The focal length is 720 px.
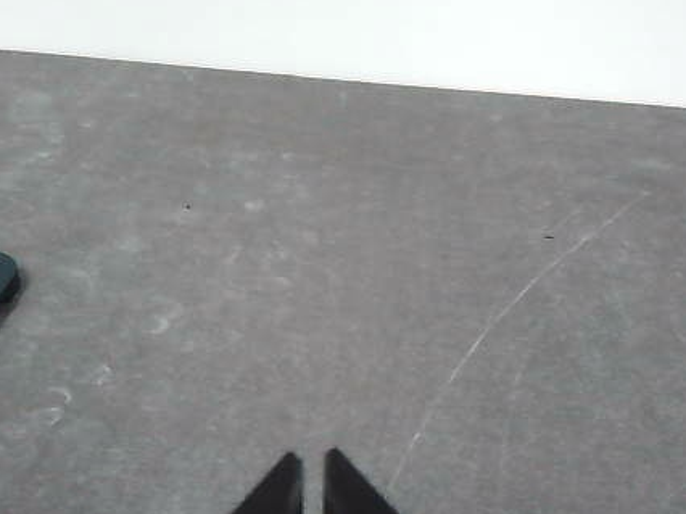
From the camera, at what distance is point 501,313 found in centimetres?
38.2

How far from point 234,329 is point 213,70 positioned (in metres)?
0.412

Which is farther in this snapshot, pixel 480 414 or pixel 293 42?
pixel 293 42

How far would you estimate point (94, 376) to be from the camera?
0.306 metres

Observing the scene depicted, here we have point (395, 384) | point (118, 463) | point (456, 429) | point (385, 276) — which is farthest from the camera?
point (385, 276)

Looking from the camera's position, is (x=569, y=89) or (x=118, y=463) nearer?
(x=118, y=463)

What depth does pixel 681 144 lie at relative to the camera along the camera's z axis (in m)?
0.634

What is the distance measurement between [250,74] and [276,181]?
235 millimetres

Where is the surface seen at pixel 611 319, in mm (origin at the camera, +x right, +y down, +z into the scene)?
(140, 33, 386)

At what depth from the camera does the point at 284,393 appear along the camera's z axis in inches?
12.21

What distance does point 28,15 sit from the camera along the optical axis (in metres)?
0.674

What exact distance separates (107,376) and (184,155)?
0.803 ft

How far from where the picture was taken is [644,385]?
1.117 feet

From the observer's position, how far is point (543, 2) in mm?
672

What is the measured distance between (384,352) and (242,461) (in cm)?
9.6

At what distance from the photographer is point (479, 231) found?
0.461 meters

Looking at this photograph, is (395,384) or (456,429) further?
(395,384)

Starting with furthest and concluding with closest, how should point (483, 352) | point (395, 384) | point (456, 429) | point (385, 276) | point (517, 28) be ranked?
point (517, 28) → point (385, 276) → point (483, 352) → point (395, 384) → point (456, 429)

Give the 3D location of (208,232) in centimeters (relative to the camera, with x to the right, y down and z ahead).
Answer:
(-7.9, -1.4, 42.6)

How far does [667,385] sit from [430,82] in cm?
43.4

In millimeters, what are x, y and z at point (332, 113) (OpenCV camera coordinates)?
(-9, -121, 620)

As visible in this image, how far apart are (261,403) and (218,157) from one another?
0.261m

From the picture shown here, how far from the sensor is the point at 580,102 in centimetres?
70.8
